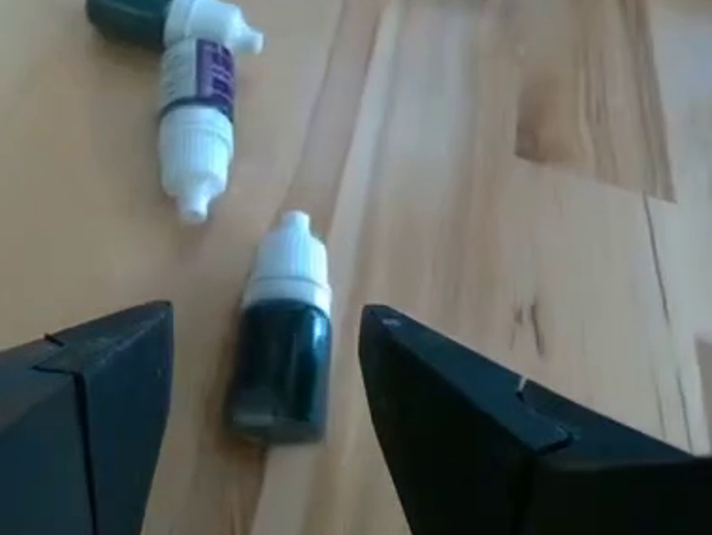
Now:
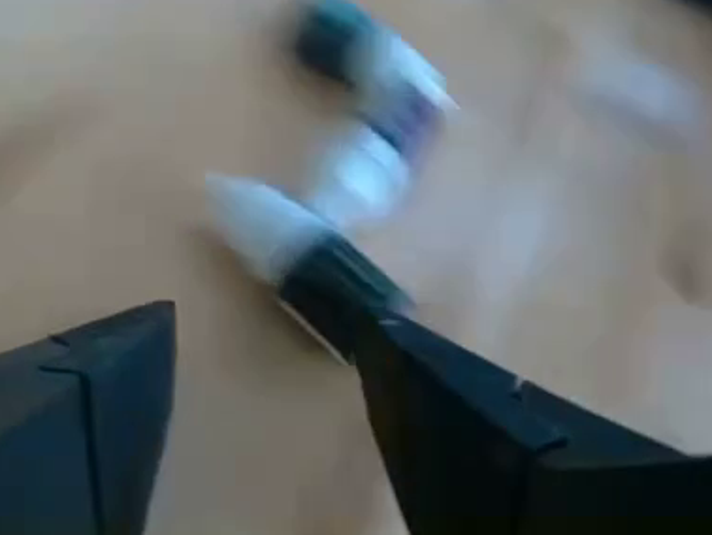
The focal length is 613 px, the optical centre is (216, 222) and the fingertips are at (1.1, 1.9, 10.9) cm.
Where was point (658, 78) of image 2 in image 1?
out of view
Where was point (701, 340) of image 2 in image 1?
[555, 199]
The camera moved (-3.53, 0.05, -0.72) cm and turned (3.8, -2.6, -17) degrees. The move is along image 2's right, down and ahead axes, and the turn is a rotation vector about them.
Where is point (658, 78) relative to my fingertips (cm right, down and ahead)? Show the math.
Match in image 1: out of view, so can't triangulate
Estimated depth ≈ 21.4 cm
Right of the camera ≈ 15.6 cm
Down from the camera ≈ -5.1 cm
Offset = (right, down, depth) - fingertips = (15.6, -5.1, 21.4) - (1.1, 1.9, 10.9) = (14.5, -7.0, 10.5) cm
Between the fingers? no
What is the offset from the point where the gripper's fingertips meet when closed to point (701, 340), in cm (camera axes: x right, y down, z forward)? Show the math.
Match in image 1: (555, 199)
Lens distortion: small
With the camera's turn undone = (555, 199) rotated by (-3.8, 2.6, 17) degrees = (579, 347)
Shift in x = 579 - 701 = -122 px
Pixels from centre = 579 - 216 = 363 px
Depth = (focal length * move right - pixels from centre * move ahead) / shift = (613 * (-3.53) - 363 * (-0.72)) / (-122) = (-2163.89 - (-261.36)) / (-122) = -1902.53 / (-122) = 15.6 cm
Right of the camera ≈ 12.5 cm
Down from the camera ≈ 3.0 cm
Offset = (right, down, depth) - fingertips = (12.5, 3.0, 15.6) - (1.1, 1.9, 10.9) = (11.4, 1.1, 4.7) cm
Between the fingers? no
